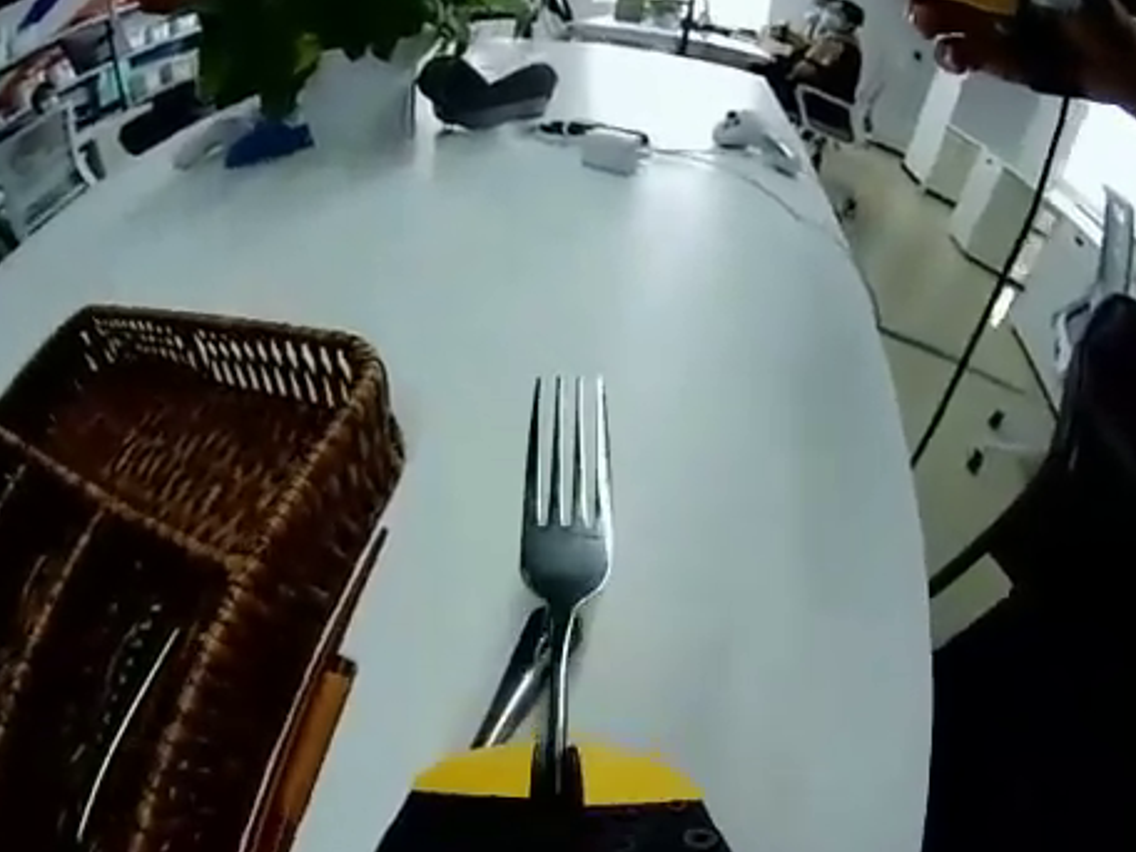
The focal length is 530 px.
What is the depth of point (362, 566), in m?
0.19
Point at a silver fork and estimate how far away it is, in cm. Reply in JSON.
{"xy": [566, 526], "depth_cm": 13.9}
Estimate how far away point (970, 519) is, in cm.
112.3
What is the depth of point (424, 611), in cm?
17.9
